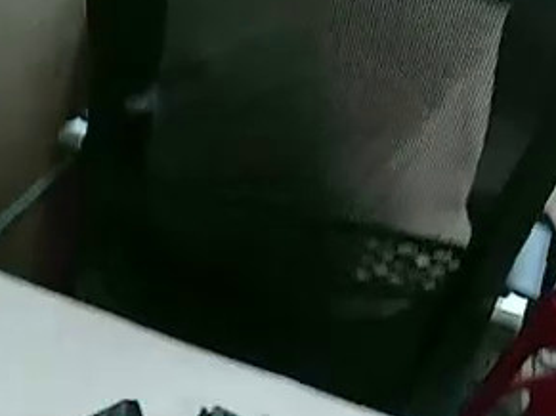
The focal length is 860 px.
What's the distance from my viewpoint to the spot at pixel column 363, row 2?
0.679 m
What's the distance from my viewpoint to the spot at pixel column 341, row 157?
0.768 m
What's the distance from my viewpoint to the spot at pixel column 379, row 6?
0.678 m
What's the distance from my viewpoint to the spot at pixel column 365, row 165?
0.765 m
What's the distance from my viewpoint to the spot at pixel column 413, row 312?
0.786 m
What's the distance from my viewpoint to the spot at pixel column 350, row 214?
0.773 m
